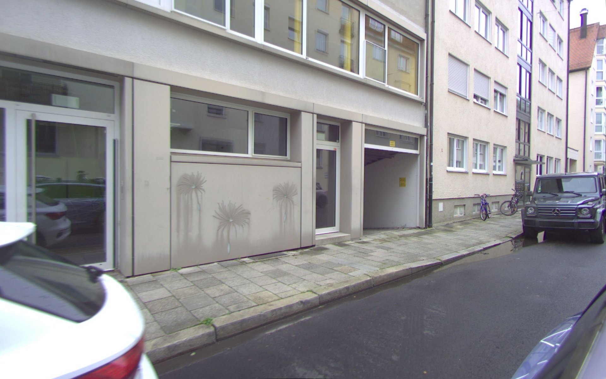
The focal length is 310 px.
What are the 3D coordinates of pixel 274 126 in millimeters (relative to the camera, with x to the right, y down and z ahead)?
(-599, -1383, 7552)

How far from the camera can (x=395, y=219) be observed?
35.5 feet

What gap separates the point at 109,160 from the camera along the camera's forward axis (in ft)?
15.6

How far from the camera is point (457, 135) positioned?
11.8m

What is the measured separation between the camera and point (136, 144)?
4.65 m

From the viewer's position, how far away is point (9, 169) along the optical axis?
400 cm

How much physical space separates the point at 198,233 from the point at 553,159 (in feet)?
81.9

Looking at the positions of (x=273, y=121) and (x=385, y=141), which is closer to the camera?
(x=273, y=121)

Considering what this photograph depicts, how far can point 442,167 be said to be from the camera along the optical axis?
1090 centimetres

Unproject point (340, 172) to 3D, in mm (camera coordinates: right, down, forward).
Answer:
(1068, -333, 8037)

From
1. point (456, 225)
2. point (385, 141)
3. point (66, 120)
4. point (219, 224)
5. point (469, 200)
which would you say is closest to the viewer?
point (66, 120)

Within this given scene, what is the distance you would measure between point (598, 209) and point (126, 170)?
1120 cm

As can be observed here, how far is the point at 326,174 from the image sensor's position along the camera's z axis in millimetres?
8523

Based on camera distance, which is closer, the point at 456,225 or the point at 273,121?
the point at 273,121

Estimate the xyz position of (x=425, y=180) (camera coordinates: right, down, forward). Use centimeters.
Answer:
(399, -17, 986)

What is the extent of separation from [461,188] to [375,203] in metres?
3.41

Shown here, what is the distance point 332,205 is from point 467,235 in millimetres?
4312

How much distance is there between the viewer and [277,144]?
6.86m

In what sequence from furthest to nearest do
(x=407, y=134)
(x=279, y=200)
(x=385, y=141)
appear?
(x=407, y=134) → (x=385, y=141) → (x=279, y=200)

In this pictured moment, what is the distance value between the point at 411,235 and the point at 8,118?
8691 millimetres

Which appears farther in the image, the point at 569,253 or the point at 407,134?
the point at 407,134

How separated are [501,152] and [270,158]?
1384 centimetres

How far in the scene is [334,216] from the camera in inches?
324
